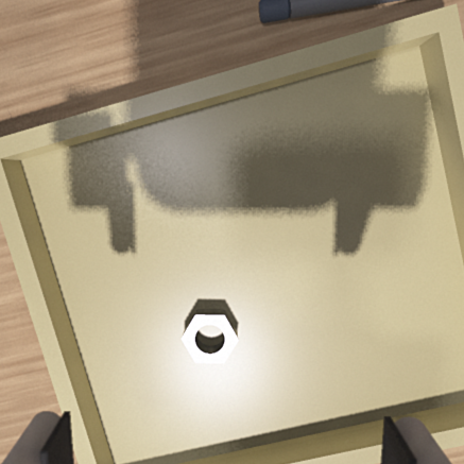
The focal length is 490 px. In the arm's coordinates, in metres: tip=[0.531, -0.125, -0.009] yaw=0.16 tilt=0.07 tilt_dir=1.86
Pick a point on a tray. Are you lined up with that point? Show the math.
Tray: at (296, 254)
Where the gripper would land: (226, 336)
Error right in the image ≈ 0.028 m
Error up in the image ≈ 0.031 m
Image right, in the arm's axes = (cos(yaw), sin(yaw)) = (cos(0.16), sin(0.16)) = (0.987, 0.159)
Image up, in the arm's axes = (-sin(yaw), cos(yaw)) = (-0.159, 0.987)
Move = error right · image right + error up · image up = 0.028 · (0.987, 0.159) + 0.031 · (-0.159, 0.987) = (0.023, 0.035) m
New position = tip + move = (0.531, -0.125) + (0.023, 0.035) = (0.554, -0.090) m
Distance to move = √(0.023² + 0.035²) = 0.042 m
Lined up (within 0.02 m)? 0.042 ≥ 0.02, so no
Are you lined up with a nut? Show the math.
Nut: at (204, 349)
Where the gripper would land: (226, 336)
Error right in the image ≈ -0.008 m
Error up in the image ≈ -0.007 m
Image right, in the arm's axes = (cos(yaw), sin(yaw)) = (cos(0.16), sin(0.16)) = (0.987, 0.159)
Image up, in the arm's axes = (-sin(yaw), cos(yaw)) = (-0.159, 0.987)
Move = error right · image right + error up · image up = -0.008 · (0.987, 0.159) + (-0.007) · (-0.159, 0.987) = (-0.007, -0.008) m
New position = tip + move = (0.531, -0.125) + (-0.007, -0.008) = (0.524, -0.133) m
Distance to move = √((-0.007)² + (-0.008)²) = 0.011 m
Lined up (within 0.02 m)? 0.011 < 0.02, so yes
